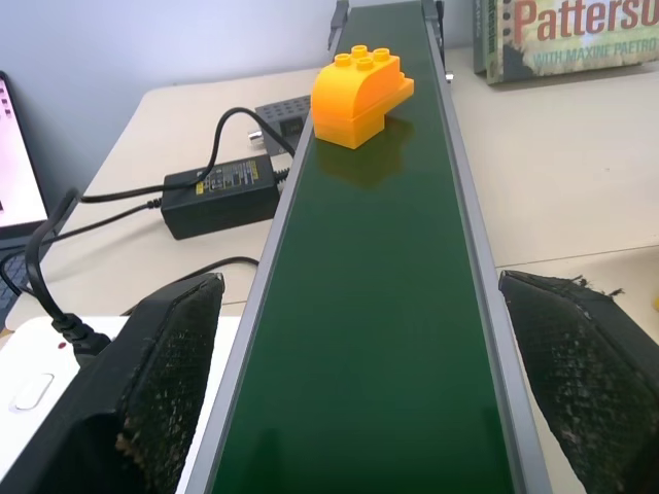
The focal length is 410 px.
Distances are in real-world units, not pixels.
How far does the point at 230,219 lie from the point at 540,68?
352 millimetres

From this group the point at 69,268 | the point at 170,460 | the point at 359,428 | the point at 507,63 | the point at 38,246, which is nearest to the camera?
the point at 170,460

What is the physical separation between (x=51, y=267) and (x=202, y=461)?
0.273 meters

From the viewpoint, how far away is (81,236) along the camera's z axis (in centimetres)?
33.9

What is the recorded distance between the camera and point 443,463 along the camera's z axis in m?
0.108

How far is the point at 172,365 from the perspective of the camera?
7.0 centimetres

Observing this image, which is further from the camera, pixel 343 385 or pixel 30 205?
pixel 30 205

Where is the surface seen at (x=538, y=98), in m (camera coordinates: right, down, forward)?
(0.212, -0.154, 0.409)

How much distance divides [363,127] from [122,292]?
201 mm

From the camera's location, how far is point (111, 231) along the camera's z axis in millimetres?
340

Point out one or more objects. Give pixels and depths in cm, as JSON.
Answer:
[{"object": "belt", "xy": [381, 309], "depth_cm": 14.8}, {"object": "block", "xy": [360, 95], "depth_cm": 22.2}]

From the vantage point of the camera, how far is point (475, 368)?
12.6 centimetres

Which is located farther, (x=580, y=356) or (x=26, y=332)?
(x=26, y=332)

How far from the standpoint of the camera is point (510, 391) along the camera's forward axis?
12.0cm

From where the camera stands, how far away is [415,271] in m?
0.160

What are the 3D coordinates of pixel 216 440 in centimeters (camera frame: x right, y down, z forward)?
(-3.4, 5.7, 12.1)

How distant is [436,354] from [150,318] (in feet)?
0.302

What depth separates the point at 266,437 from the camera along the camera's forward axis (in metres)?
0.120
